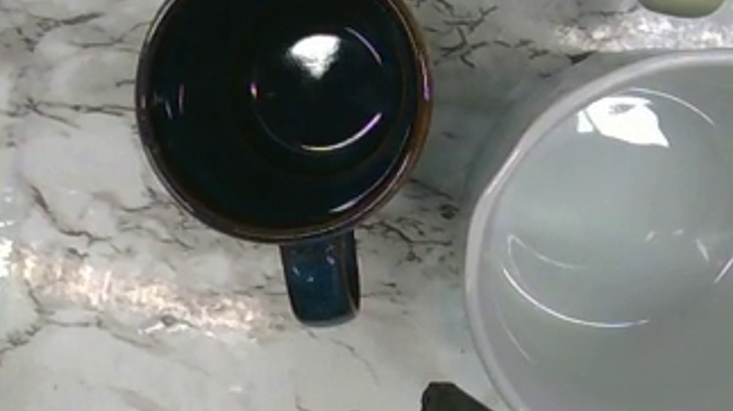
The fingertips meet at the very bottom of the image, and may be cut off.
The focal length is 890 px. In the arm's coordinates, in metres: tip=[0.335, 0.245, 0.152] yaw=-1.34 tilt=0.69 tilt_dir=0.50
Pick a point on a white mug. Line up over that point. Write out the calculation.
White mug: at (711, 262)
Spot straight below the gripper: (309, 263)
Error right in the picture ≈ 0.116 m
Error up in the picture ≈ 0.004 m
Picture right, in the arm's axes = (cos(yaw), sin(yaw)) = (cos(-1.34), sin(-1.34)) = (0.229, -0.973)
Picture up, in the arm's axes = (-sin(yaw), cos(yaw)) = (0.973, 0.229)
Move = error right × picture right + error up × picture up = 0.116 × (0.229, -0.973) + 0.004 × (0.973, 0.229) = (0.030, -0.112) m
New position = tip + move = (0.335, 0.245) + (0.030, -0.112) = (0.365, 0.133) m
Distance to move = √(0.030² + (-0.112)²) = 0.116 m
Lined up already (within 0.02 m)? 0.116 ≥ 0.02, so no
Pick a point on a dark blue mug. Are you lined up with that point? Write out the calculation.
Dark blue mug: at (282, 66)
Spot straight below the gripper: (309, 263)
Error right in the picture ≈ -0.007 m
Error up in the picture ≈ 0.059 m
Picture right, in the arm's axes = (cos(yaw), sin(yaw)) = (cos(-1.34), sin(-1.34)) = (0.229, -0.973)
Picture up, in the arm's axes = (-sin(yaw), cos(yaw)) = (0.973, 0.229)
Move = error right × picture right + error up × picture up = -0.007 × (0.229, -0.973) + 0.059 × (0.973, 0.229) = (0.056, 0.020) m
New position = tip + move = (0.335, 0.245) + (0.056, 0.020) = (0.391, 0.265) m
Distance to move = √(0.056² + 0.020²) = 0.059 m
Lined up (within 0.02 m)? 0.059 ≥ 0.02, so no
